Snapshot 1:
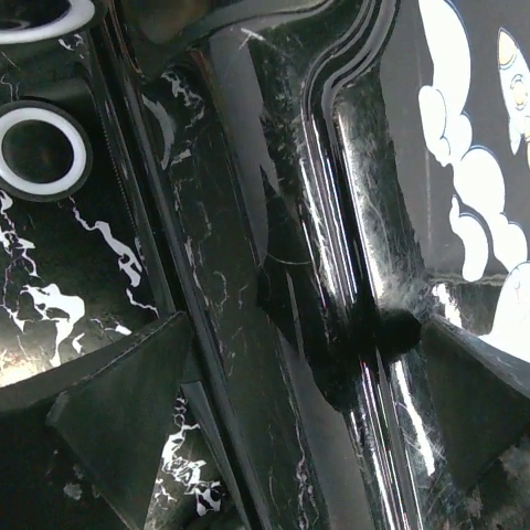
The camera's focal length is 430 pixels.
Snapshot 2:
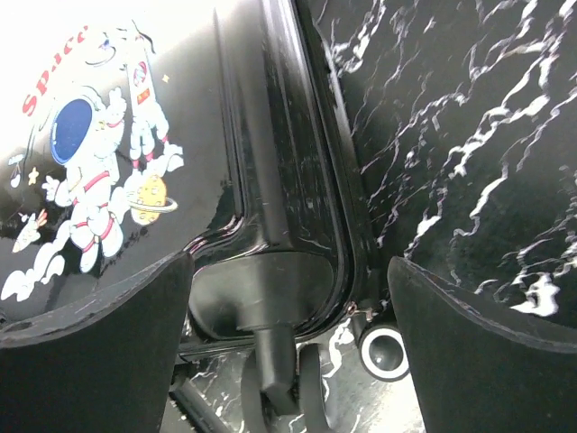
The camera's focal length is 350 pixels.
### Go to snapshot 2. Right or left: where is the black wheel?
right

